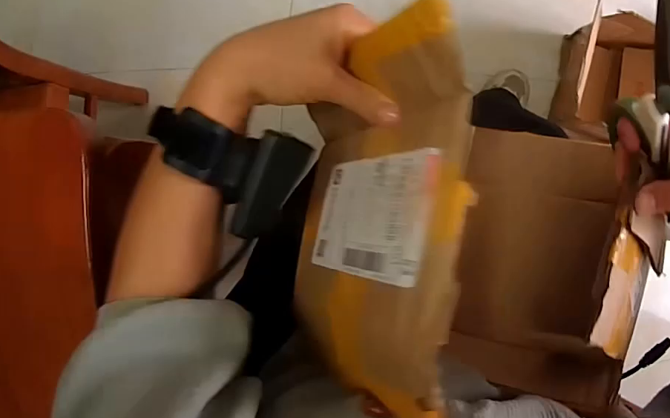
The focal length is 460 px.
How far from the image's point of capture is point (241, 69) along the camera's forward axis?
252 mm

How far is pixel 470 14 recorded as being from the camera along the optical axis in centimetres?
103.5

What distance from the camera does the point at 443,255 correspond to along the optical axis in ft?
0.71

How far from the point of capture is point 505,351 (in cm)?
32.0

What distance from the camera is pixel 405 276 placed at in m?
0.23

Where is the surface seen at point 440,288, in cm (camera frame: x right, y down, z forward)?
(4.9, 3.9, 21.4)

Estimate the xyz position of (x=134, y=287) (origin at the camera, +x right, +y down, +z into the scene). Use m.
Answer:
(-0.127, 0.049, 0.260)

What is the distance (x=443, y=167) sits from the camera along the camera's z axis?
0.753 feet

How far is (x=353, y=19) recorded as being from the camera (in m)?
0.26

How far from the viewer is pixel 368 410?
0.24 metres

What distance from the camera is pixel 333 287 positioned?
303 millimetres
